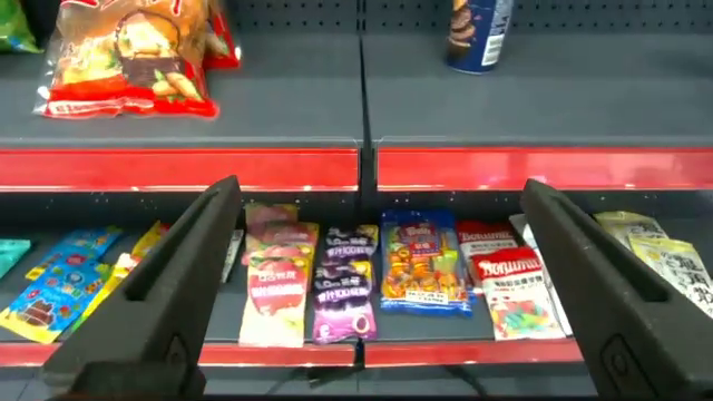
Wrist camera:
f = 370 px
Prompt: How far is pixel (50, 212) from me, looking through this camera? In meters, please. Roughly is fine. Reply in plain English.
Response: The depth of pixel (50, 212) is 0.86 m.

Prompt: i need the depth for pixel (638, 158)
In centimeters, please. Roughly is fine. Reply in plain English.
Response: Pixel (638, 158) appears at a camera distance of 32 cm.

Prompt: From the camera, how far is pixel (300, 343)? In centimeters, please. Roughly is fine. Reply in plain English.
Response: Pixel (300, 343) lies at roughly 60 cm from the camera.

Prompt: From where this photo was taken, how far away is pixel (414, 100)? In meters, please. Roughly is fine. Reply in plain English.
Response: The camera is separated from pixel (414, 100) by 0.38 m.

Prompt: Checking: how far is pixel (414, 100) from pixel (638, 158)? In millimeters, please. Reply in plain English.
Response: distance from pixel (414, 100) to pixel (638, 158) is roughly 210 mm

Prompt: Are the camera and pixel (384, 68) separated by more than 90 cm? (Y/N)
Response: N.

